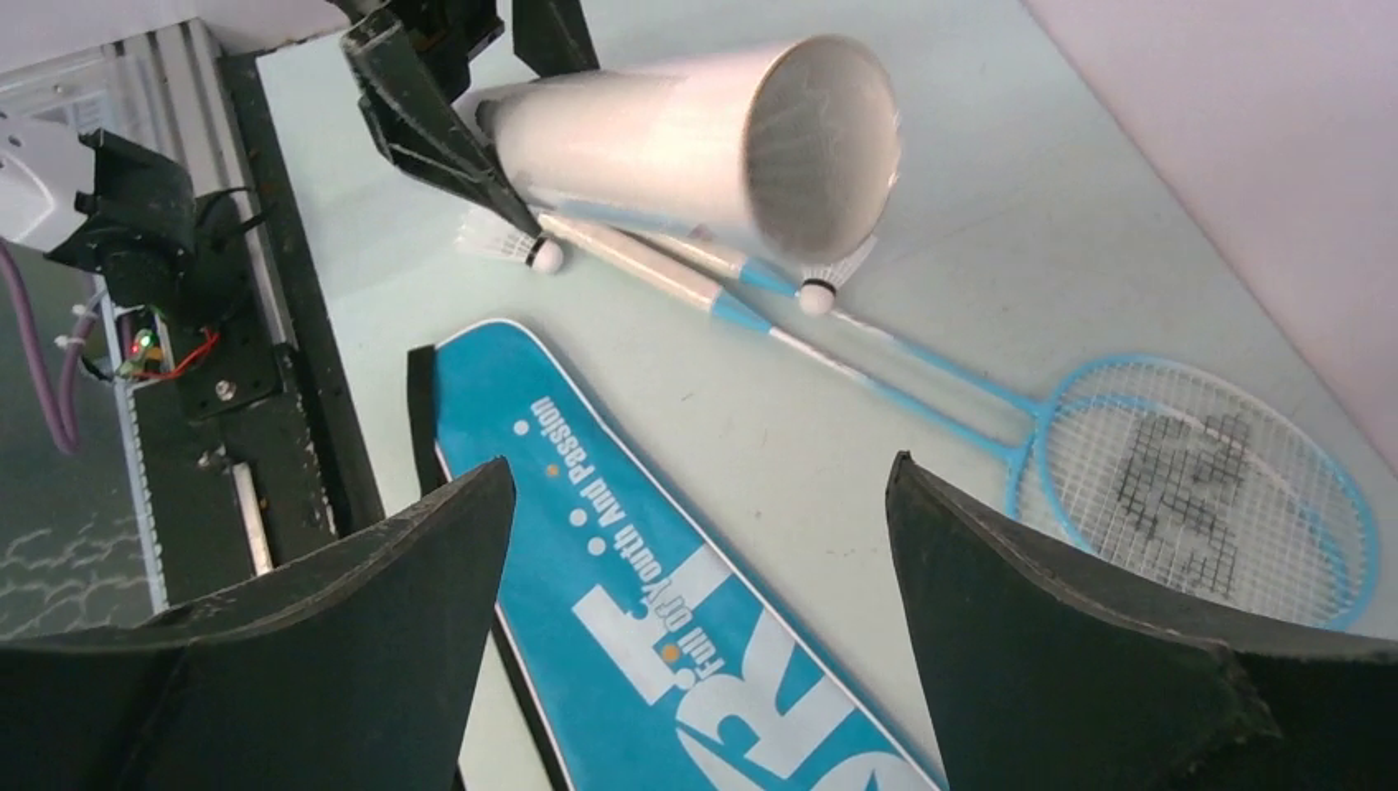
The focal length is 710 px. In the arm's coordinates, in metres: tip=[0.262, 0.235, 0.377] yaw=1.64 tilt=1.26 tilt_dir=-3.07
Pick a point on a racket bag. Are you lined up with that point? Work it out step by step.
Racket bag: at (681, 696)
Where the gripper would land if lowered straight down: (692, 611)
Error right in the picture ≈ -0.007 m
Error up in the picture ≈ -0.053 m
Picture right, in the arm's axes = (cos(yaw), sin(yaw)) = (cos(1.64), sin(1.64)) = (-0.069, 0.998)
Picture up, in the arm's axes = (-sin(yaw), cos(yaw)) = (-0.998, -0.069)
Move = error right × picture right + error up × picture up = -0.007 × (-0.069, 0.998) + (-0.053) × (-0.998, -0.069) = (0.053, -0.003) m
New position = tip + move = (0.262, 0.235) + (0.053, -0.003) = (0.315, 0.232) m
Length of the move = √(0.053² + (-0.003)²) = 0.053 m
Lined up (within 0.02 m)? 0.053 ≥ 0.02, so no
